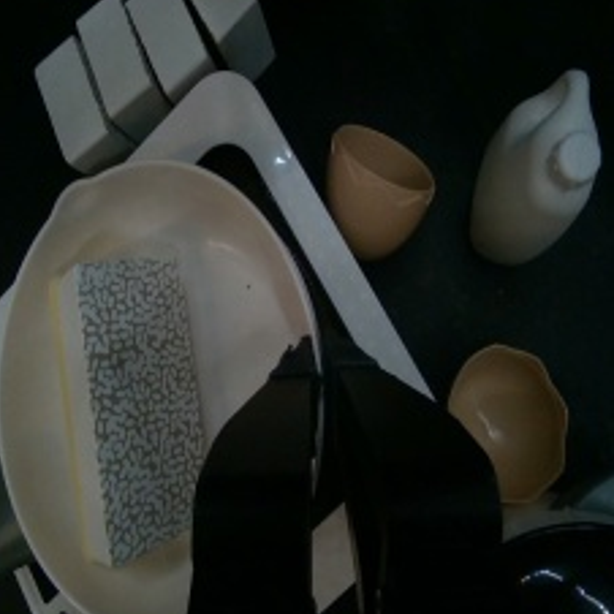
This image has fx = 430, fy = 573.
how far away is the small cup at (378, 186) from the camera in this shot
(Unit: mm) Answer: 177
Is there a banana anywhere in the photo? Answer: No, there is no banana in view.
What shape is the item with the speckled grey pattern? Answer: It is a rectangular block.
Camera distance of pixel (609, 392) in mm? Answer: 194
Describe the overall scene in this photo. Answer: A black gripper reaches over a dimly lit, dark surface, with a pale pan-like dish holding a patterned block on the left. Two tan cup- or bowl-like containers and a white bottle with a handle are on the right, and a row of pale blocks sits at the upper left.
